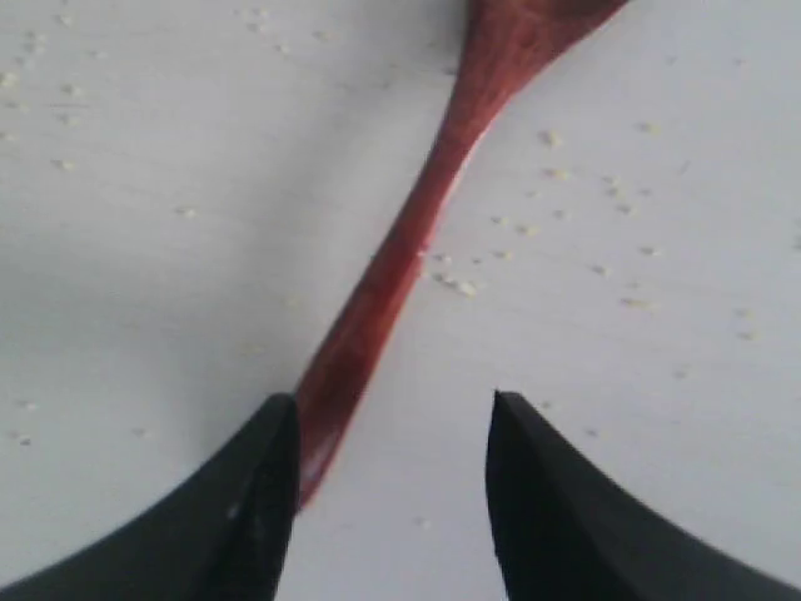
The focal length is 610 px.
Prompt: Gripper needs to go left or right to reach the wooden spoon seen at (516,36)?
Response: That's right.

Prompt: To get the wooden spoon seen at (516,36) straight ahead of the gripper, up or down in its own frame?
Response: Move up.

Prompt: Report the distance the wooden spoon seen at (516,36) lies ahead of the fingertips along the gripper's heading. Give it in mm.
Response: Looks like 47 millimetres.

